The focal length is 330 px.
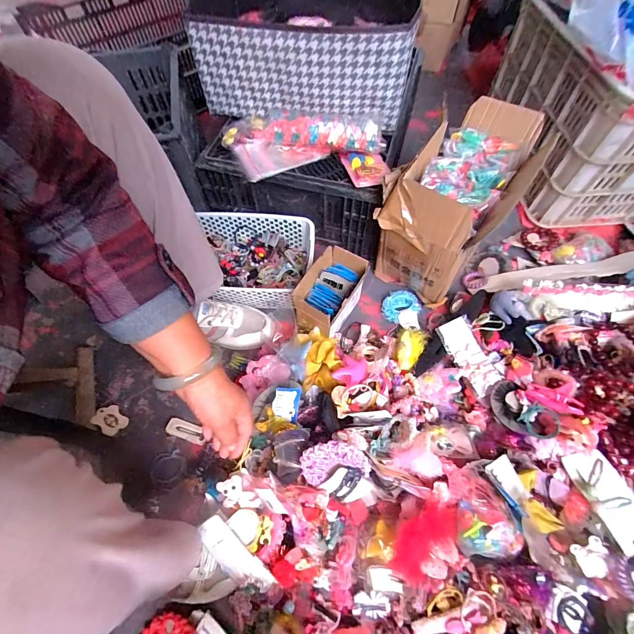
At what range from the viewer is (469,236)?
1.713 ft

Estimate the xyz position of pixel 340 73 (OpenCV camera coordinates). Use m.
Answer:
(0.043, -0.446, 0.606)

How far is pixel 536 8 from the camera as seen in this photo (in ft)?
2.510

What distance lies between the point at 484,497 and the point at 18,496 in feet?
1.660

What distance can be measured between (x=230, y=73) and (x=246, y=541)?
0.811 m

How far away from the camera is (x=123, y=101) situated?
35.1 cm

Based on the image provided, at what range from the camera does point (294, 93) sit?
658 mm

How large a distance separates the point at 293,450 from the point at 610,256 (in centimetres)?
77.7

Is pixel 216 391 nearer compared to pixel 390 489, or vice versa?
pixel 216 391

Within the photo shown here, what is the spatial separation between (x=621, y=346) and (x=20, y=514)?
0.758 m

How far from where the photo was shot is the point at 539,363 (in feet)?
2.009

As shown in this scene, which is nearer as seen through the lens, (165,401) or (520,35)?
(165,401)

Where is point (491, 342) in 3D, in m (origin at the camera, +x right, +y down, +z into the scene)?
(0.342, 0.049, 0.650)

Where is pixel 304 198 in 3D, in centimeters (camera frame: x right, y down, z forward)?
(-2.6, -24.6, 68.5)

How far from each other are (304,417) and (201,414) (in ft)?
0.653

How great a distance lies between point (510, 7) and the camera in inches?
40.00

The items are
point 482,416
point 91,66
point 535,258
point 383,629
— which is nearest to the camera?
point 91,66

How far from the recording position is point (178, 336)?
33.1 centimetres

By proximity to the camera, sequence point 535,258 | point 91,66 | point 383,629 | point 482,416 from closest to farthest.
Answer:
point 91,66 < point 383,629 < point 482,416 < point 535,258

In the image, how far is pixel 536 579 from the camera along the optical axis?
16.84 inches

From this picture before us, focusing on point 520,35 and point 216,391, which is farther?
point 520,35

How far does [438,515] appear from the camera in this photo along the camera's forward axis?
0.440m

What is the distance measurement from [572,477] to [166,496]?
63.2 cm
